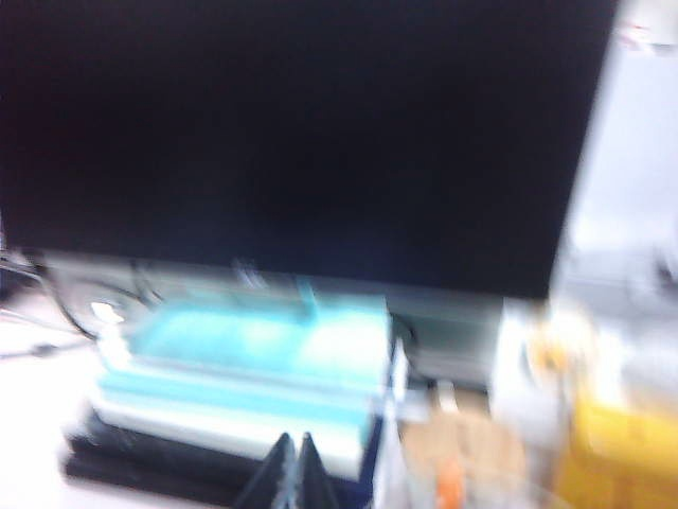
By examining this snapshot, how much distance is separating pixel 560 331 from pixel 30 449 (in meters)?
0.529

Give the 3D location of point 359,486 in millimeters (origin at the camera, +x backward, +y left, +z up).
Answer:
(-409, -12, -197)

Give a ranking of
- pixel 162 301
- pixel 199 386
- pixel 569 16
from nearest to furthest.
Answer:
pixel 569 16 → pixel 199 386 → pixel 162 301

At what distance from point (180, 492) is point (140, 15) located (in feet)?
1.305

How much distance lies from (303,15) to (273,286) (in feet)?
0.743

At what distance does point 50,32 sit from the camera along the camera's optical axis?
0.391m

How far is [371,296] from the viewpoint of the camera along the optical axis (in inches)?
16.87

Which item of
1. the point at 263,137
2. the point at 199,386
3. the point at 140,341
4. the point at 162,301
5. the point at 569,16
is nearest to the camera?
the point at 569,16

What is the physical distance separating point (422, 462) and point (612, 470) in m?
0.140

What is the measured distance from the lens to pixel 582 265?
67.2cm

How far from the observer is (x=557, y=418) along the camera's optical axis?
0.427 m

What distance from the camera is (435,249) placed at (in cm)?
39.9

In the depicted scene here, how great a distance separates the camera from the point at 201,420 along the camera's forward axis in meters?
0.439

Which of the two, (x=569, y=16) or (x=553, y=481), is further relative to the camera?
(x=553, y=481)

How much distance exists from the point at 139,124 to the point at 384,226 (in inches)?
8.79

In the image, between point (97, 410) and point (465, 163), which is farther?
point (97, 410)

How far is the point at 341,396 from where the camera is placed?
17.00 inches

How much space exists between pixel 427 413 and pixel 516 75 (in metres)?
0.291

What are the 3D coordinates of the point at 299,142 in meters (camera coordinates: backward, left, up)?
(-0.386, 0.037, 0.088)

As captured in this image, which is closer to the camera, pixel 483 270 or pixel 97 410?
pixel 483 270

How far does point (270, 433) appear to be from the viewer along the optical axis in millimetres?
429

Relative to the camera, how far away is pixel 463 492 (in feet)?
1.191

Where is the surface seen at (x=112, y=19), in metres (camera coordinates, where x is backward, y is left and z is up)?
(-0.377, 0.181, 0.182)
